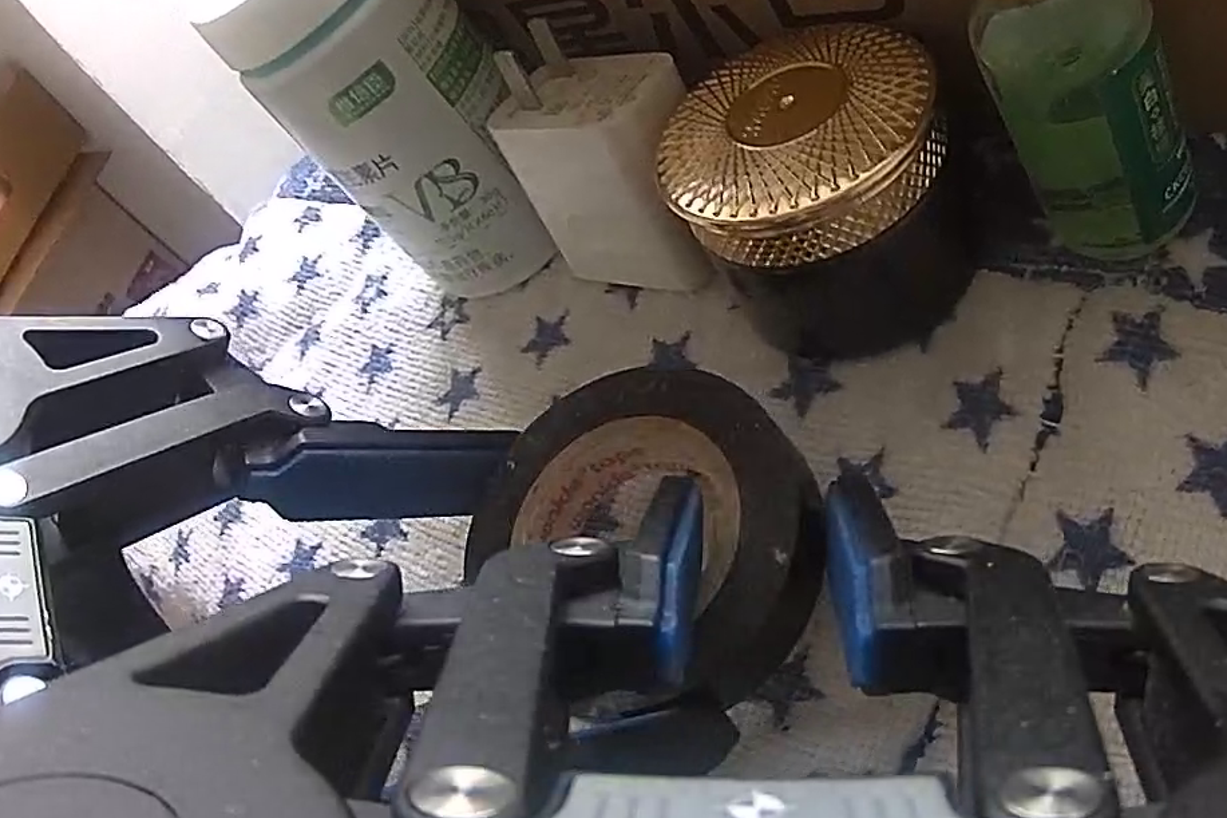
Q: Can you tell me which is farther away, the green dropper bottle at (1065,42) or the gold round lid?
A: The gold round lid is further.
Q: For a two-finger grasp, how wide is the gold round lid? A rough figure will do.
A: Around 6 centimetres, I'd say.
Q: How far is the white bottle at (337,24) located from the gold round lid at (806,138)? A rough figure will do.
A: That's roughly 12 centimetres.
